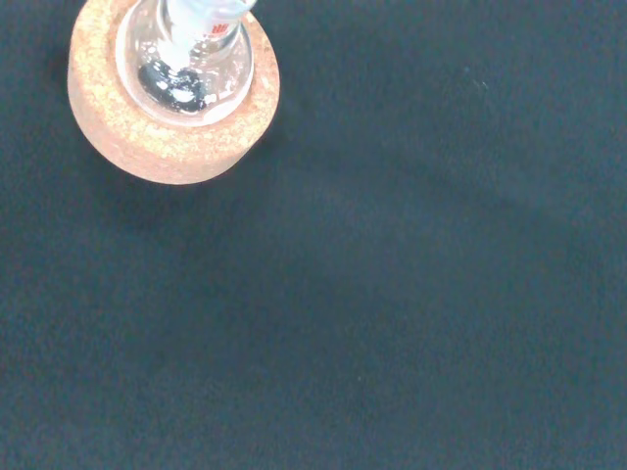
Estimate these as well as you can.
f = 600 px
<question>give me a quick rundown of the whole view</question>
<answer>A clear glass flask sits in a round cork ring near the top left, with its neck cut off by the top edge of the frame. The rest of the view is an empty dark surface.</answer>
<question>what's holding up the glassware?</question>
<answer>The clear glass flask is sitting in a cork ring.</answer>
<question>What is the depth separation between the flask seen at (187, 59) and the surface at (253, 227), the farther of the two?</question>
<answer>Roughly 50 millimeters</answer>
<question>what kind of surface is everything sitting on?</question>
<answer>A plain dark, matte surface.</answer>
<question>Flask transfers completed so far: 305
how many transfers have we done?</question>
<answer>305 flask transfers have been completed so far.</answer>
